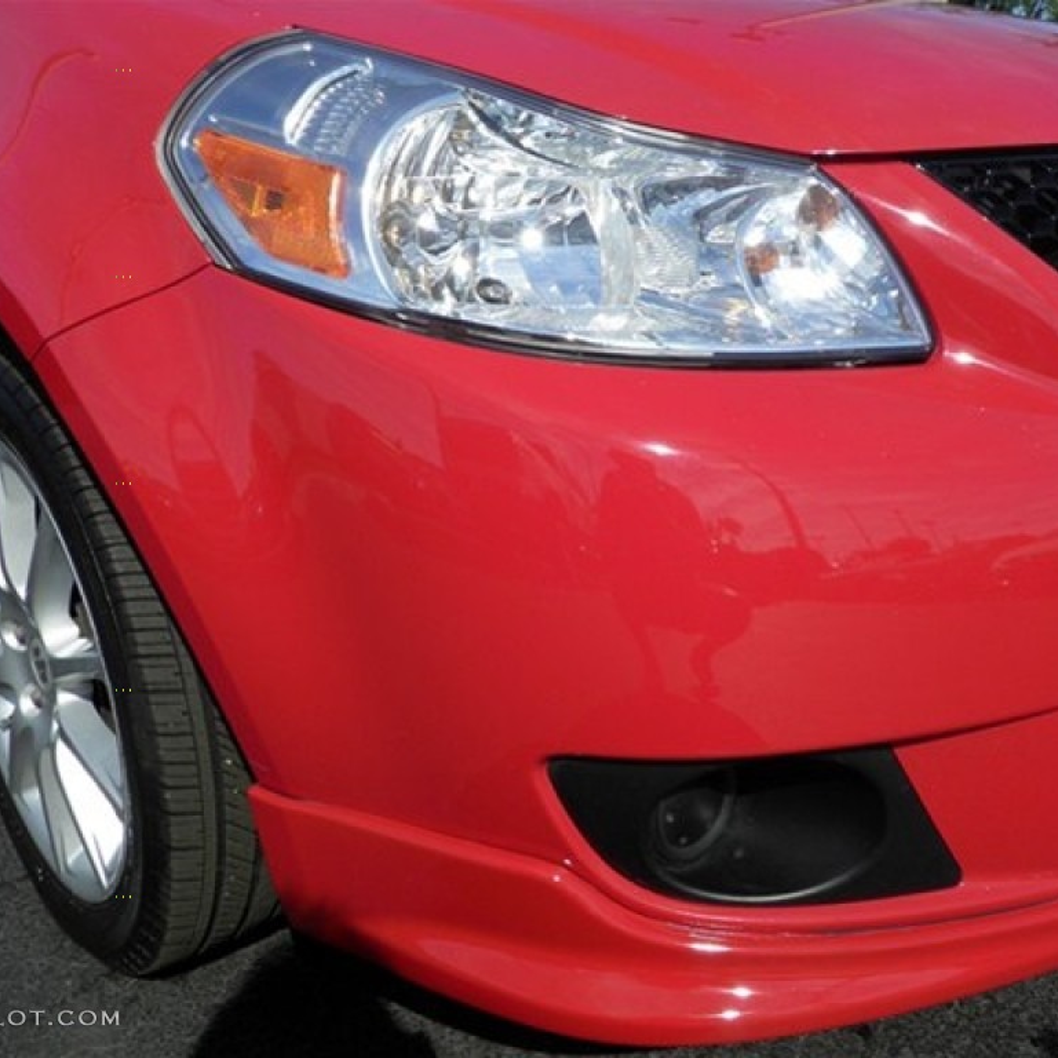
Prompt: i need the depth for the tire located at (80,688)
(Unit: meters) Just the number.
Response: 1.96

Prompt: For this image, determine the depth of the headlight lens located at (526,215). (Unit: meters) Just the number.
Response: 1.59

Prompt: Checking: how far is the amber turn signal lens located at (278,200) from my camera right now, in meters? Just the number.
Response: 1.60

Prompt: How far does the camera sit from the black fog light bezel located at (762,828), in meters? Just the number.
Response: 1.61

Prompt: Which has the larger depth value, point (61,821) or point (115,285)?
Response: point (61,821)

